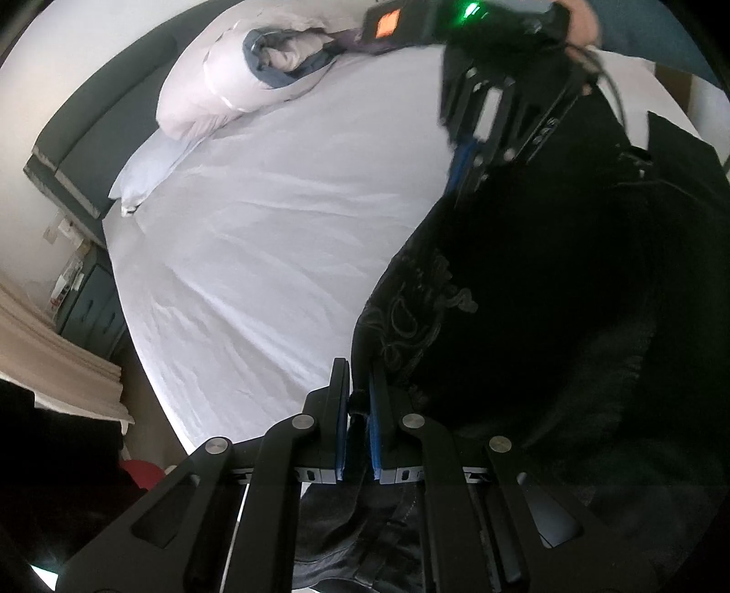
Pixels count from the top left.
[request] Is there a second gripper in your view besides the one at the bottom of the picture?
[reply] Yes, another gripper is visible near the top right.
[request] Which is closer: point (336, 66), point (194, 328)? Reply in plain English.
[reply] From the camera's viewpoint, the closer of point (336, 66) and point (194, 328) is point (194, 328).
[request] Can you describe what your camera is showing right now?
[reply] My gripper and another gripper on the far side are at a piece of black clothing spread over a bed, with bundled bedding near the headboard.
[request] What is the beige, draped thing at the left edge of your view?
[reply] A curtain.
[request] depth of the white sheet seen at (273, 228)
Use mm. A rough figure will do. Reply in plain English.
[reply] Relative to the camera, the white sheet seen at (273, 228) sits at a depth of 379 mm.
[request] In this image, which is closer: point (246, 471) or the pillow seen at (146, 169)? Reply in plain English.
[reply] Of point (246, 471) and the pillow seen at (146, 169), the camera is closer to point (246, 471).
